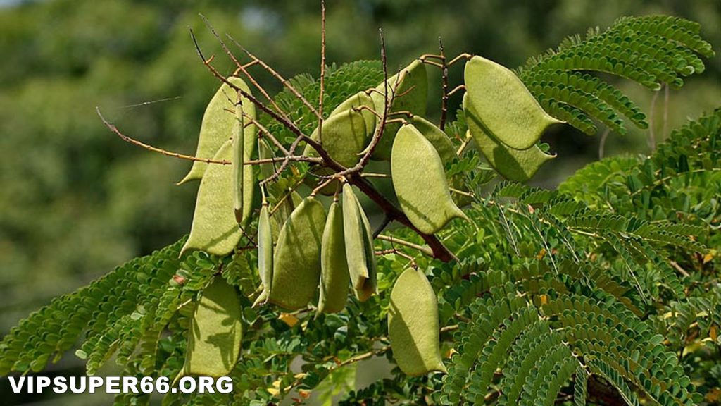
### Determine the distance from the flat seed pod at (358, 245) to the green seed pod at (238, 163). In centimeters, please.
7.6 cm

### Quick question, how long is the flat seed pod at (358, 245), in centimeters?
6.0 cm

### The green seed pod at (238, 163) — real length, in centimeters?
6.3 cm

